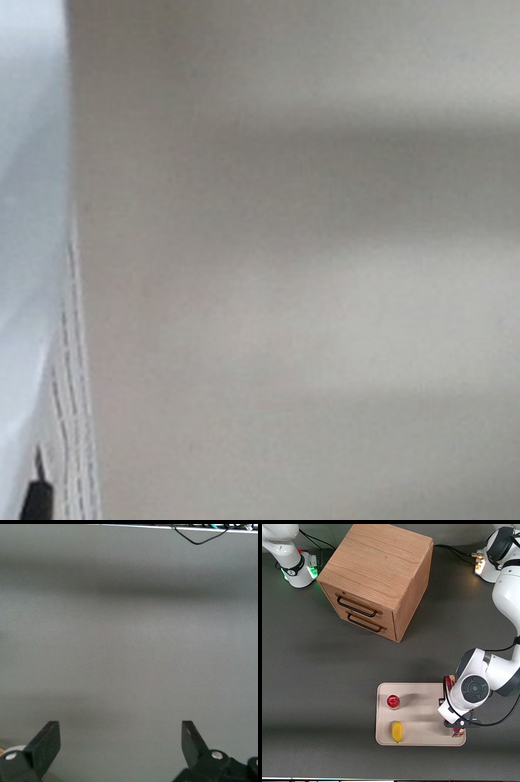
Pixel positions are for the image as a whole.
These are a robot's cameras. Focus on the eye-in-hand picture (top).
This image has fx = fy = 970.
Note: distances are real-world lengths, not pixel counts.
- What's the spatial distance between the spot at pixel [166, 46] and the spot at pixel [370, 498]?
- 4.9 inches
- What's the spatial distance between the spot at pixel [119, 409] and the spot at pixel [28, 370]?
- 4.9 inches
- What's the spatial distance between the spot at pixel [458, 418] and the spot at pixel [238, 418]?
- 2.1 inches
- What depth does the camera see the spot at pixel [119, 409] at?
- 9.5 inches
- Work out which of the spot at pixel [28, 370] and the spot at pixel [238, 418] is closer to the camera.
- The spot at pixel [28, 370]
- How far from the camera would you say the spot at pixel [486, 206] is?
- 9.7 inches
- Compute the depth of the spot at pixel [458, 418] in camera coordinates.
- 10.1 inches
